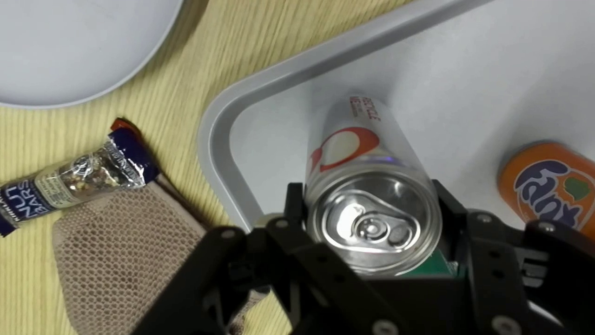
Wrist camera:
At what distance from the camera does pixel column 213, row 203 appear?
285 mm.
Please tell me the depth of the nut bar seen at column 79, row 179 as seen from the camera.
258 mm.
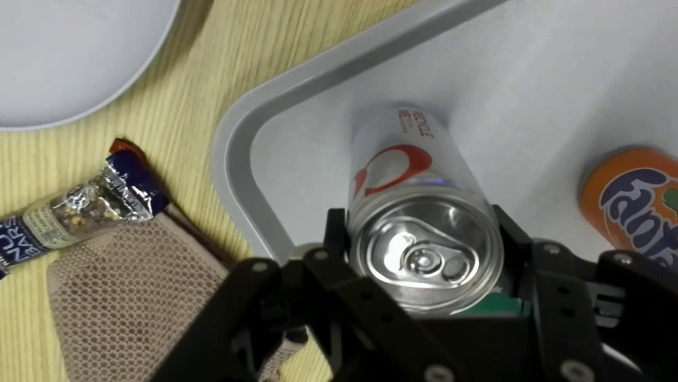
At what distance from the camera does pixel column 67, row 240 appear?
258 mm.
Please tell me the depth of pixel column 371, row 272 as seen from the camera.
147 mm.
